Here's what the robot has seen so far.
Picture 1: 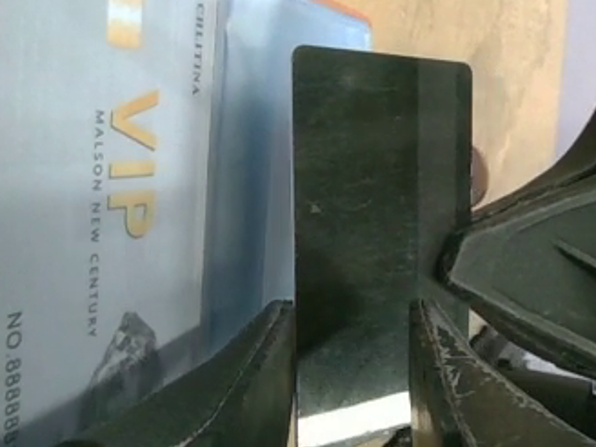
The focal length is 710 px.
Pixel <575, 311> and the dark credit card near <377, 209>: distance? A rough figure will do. From pixel <575, 311> to the dark credit card near <377, 209> it is 7cm.
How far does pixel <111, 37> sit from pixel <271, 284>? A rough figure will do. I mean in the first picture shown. Taking depth into account, pixel <271, 284> and pixel <111, 37> are 8cm apart.
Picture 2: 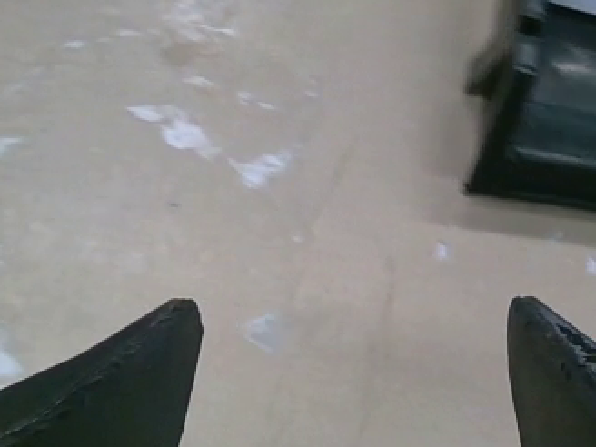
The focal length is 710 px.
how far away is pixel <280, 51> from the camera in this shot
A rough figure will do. In camera coordinates, pixel <280, 51> has a depth of 32cm.
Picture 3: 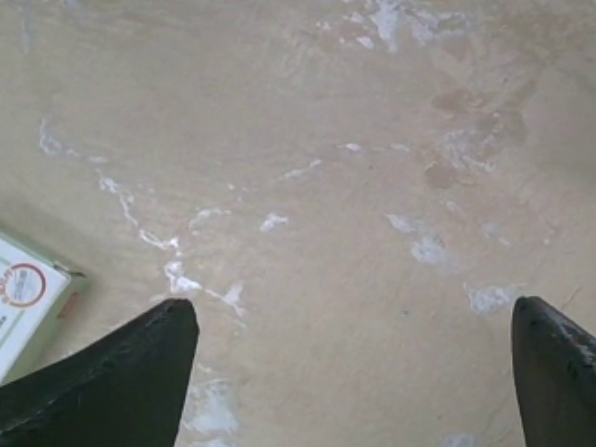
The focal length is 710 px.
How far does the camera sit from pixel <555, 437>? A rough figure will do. Measured from the camera, pixel <555, 437> is 11cm away.
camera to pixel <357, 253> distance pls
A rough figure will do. Pixel <357, 253> has a depth from the camera of 33cm.
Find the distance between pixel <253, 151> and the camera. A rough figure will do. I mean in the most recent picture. In camera coordinates, pixel <253, 151> has a depth of 34cm.
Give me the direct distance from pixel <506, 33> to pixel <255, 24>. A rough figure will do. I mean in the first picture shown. In the real scene, pixel <506, 33> and pixel <255, 24> are separated by 29cm, point to point.
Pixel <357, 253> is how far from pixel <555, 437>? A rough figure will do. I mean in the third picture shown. The actual distance between pixel <555, 437> and pixel <357, 253> is close to 22cm.
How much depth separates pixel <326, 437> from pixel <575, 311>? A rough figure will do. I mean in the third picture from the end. Relative to the camera, pixel <575, 311> is deeper than pixel <326, 437> by 3cm.
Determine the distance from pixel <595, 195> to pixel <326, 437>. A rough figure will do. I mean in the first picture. The actual distance between pixel <595, 195> and pixel <326, 437> is close to 9cm.
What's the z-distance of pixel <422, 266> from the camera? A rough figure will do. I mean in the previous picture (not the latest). Pixel <422, 266> has a depth from the camera of 31cm.
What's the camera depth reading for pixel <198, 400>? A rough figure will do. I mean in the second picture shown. Pixel <198, 400> sits 31cm from the camera.
